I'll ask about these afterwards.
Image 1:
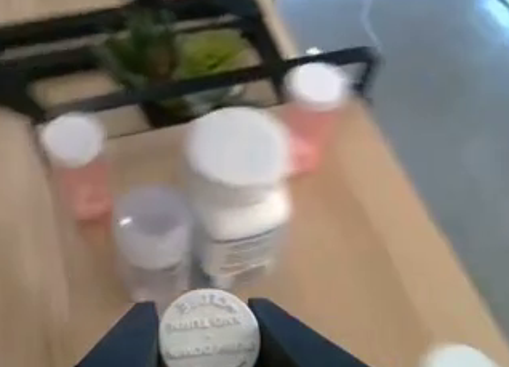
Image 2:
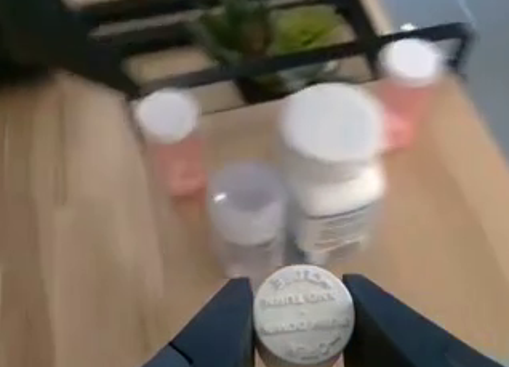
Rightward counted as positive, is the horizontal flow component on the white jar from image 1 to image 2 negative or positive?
Positive.
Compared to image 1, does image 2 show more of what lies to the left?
Yes.
